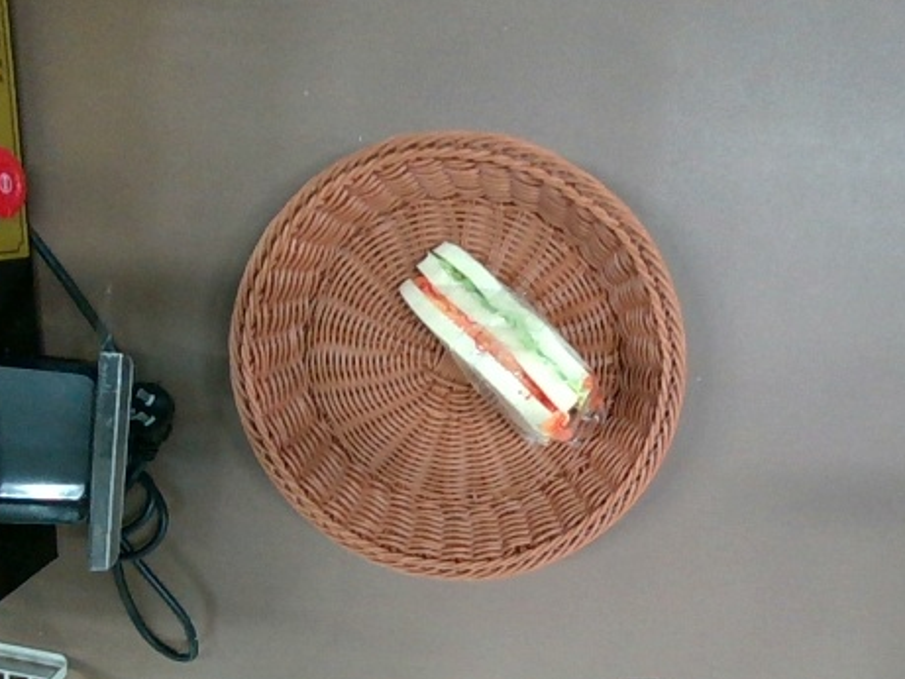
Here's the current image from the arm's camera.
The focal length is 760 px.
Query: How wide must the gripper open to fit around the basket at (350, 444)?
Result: 29.1 centimetres
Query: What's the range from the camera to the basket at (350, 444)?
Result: 54.9 centimetres
